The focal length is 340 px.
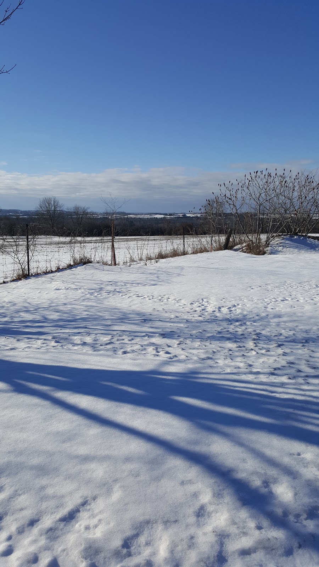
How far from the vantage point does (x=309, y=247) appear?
1877cm

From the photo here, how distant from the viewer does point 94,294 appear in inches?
315

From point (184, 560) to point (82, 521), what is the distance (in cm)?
56

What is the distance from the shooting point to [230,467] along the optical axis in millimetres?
2213

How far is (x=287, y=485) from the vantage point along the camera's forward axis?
208 centimetres

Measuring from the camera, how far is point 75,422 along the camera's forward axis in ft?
8.91

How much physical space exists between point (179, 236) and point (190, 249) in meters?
12.9

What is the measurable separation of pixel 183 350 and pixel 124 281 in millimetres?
5623

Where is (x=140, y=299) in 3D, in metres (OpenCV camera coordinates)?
(-0.40, 0.34, 7.34)

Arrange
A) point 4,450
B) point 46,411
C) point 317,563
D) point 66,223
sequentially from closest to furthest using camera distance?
point 317,563 → point 4,450 → point 46,411 → point 66,223

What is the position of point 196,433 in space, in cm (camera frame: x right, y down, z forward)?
(28, 111, 256)

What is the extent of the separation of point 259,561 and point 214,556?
21 centimetres

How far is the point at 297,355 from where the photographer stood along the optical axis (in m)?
4.10

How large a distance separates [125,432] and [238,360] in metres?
1.81

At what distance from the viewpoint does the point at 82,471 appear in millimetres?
2182

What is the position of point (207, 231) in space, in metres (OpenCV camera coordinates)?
(2.75, -2.98, 19.91)

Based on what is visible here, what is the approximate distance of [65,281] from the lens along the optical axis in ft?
32.6

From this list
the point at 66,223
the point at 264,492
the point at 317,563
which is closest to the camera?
the point at 317,563

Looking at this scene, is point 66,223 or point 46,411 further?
point 66,223

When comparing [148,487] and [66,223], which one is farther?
[66,223]

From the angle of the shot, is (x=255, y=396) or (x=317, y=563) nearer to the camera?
(x=317, y=563)

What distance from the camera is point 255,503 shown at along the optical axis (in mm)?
1947

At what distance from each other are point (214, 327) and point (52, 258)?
1689 cm
